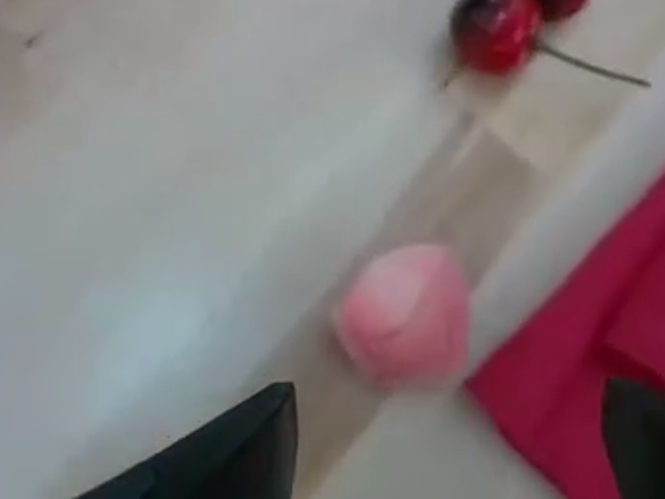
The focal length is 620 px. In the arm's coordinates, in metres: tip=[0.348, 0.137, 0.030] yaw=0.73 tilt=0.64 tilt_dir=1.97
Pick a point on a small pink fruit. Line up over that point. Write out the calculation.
Small pink fruit: pixel (404, 316)
Spot straight below the gripper: (401, 417)
Error right in the picture: about -0.005 m
Error up in the picture: about 0.018 m
Picture right, in the arm's axes = (cos(yaw), sin(yaw)) = (cos(0.73), sin(0.73)) = (0.745, 0.667)
Picture up, in the arm's axes = (-sin(yaw), cos(yaw)) = (-0.667, 0.745)
Move = error right * picture right + error up * picture up = -0.005 * (0.745, 0.667) + 0.018 * (-0.667, 0.745) = (-0.016, 0.010) m
Target = tip + move = (0.348, 0.137) + (-0.016, 0.010) = (0.332, 0.147) m
Distance to move = sqrt((-0.016)^2 + 0.010^2) = 0.019 m
Lined up before the move (within 0.02 m)? 0.019 < 0.02, so yes
